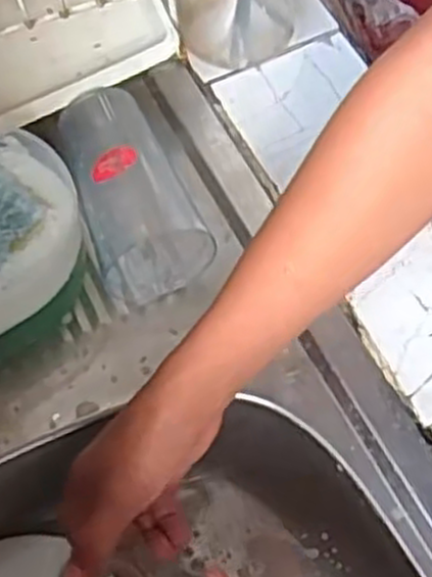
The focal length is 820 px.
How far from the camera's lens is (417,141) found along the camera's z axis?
1.293ft

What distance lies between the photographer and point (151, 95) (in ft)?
2.03

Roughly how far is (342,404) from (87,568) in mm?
185

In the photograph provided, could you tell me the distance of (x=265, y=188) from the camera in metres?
0.58

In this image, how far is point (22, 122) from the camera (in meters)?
0.57

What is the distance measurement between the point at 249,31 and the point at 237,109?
0.06m

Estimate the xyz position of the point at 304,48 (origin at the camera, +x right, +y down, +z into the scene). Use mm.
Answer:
(69, -186, 636)

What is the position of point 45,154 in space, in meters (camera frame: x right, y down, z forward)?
(-0.111, -0.087, 0.532)

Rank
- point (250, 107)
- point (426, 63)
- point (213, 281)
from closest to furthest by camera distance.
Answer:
1. point (426, 63)
2. point (213, 281)
3. point (250, 107)

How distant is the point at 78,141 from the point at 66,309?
0.12 metres

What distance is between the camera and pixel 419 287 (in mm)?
548

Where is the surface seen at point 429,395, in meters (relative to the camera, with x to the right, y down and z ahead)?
(0.134, 0.067, 0.517)

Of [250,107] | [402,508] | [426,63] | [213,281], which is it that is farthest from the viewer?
[250,107]

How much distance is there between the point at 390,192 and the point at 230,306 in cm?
10.2

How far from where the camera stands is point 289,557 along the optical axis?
58.7 centimetres

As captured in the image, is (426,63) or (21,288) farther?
(21,288)

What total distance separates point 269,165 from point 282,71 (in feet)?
0.29

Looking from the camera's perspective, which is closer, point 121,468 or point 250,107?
point 121,468

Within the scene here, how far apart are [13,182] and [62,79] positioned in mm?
114

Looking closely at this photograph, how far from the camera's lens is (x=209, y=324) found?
1.448 feet

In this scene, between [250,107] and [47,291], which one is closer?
[47,291]

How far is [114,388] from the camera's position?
1.745ft

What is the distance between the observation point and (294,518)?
1.929ft
